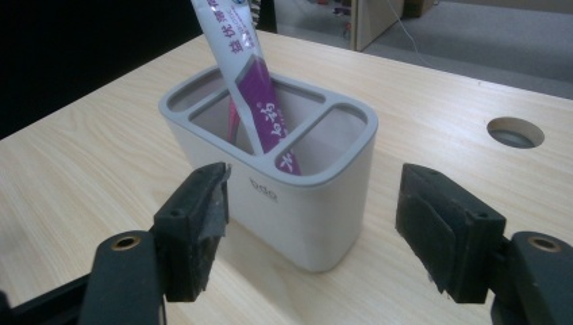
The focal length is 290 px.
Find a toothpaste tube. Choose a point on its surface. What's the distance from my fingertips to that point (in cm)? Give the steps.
Where the fingertips would meet: pixel (309, 179), depth ≈ 11.2 cm
Toothpaste tube: pixel (223, 15), depth ≈ 18.6 cm
Forward = object depth - fingertip depth = 18.6 - 11.2 = 7.4 cm
Right of the fingertips ≈ -4.8 cm
Down from the fingertips ≈ -10.0 cm
Straight-line distance = √(forward² + right² + down²) = √(7.4² + (-4.8)² + (-10.0)²) = 13.3 cm
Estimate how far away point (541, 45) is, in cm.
157.1
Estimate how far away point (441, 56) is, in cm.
161.8
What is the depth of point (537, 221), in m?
0.24
